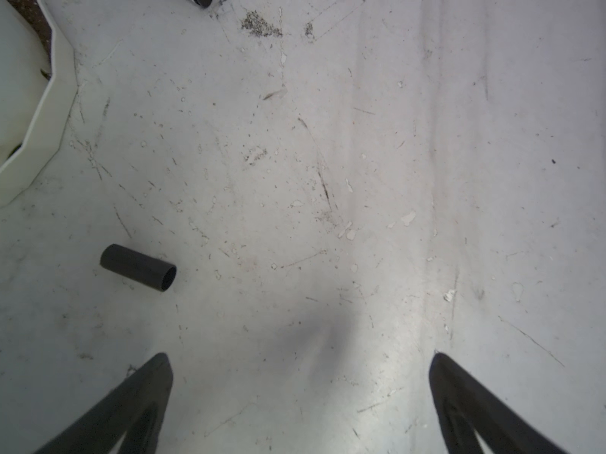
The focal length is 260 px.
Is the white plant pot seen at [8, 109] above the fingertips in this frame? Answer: Yes.
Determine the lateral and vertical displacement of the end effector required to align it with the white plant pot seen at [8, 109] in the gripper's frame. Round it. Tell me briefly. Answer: Go 14cm left and 8cm up.
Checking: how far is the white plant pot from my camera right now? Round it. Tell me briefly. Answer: Looks like 12cm.
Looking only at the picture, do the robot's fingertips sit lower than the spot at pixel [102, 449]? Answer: No.
